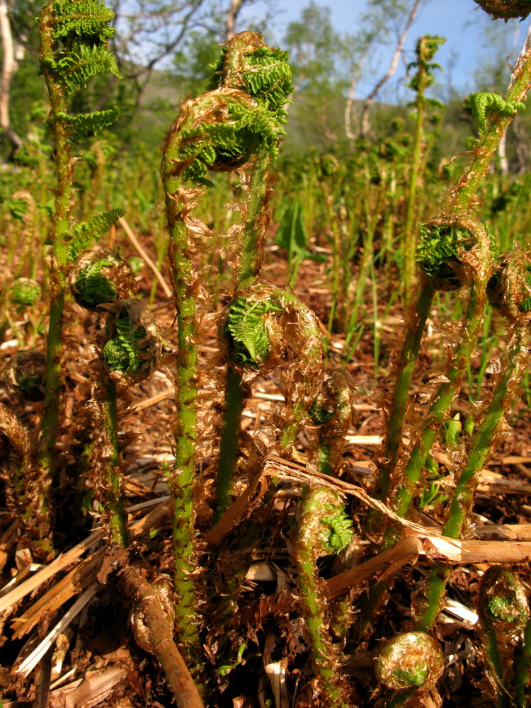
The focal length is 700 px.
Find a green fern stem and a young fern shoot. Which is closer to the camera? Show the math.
Green fern stem: pixel (184, 428), depth ≈ 29.0 cm
Young fern shoot: pixel (183, 177), depth ≈ 25.6 cm
Comparison: 25.6 < 29.0
Closer: young fern shoot
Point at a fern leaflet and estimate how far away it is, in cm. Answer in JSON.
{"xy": [91, 231], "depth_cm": 34.4}
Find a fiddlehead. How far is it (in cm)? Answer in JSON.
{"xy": [275, 340], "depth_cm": 27.7}
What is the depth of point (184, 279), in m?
0.266
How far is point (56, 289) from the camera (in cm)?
35.1
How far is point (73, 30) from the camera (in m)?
0.318
